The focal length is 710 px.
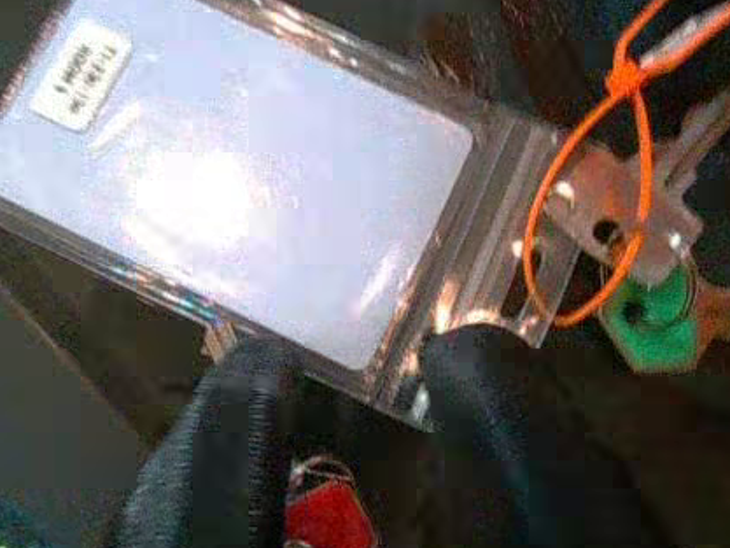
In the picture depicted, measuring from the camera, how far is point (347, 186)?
127mm

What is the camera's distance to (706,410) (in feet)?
0.473

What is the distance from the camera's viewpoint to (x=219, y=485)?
2.60 inches

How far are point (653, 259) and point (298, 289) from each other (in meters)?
0.067

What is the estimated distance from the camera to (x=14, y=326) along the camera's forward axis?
13.3 cm

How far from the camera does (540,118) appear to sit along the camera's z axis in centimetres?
14.1

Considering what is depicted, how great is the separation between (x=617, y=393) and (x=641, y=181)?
0.041 metres

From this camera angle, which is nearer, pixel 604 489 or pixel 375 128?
pixel 604 489

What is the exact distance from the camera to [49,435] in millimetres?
129

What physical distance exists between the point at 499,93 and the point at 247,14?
0.051 meters

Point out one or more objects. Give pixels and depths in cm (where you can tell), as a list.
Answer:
- orange cable tie (618,135)
- red-capped key (333,538): 12.6 cm
- green-capped key (648,321): 14.0 cm
- clear plastic card sleeve (217,170)

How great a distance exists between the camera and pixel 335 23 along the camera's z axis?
14.2 centimetres

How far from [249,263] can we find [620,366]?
7.6cm

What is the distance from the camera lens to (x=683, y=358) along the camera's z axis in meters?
0.142

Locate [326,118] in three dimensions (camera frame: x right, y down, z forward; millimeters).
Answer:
(-7, -29, 131)

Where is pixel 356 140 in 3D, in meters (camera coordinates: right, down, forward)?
(-0.002, -0.024, 0.130)

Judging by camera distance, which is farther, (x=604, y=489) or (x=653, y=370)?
(x=653, y=370)
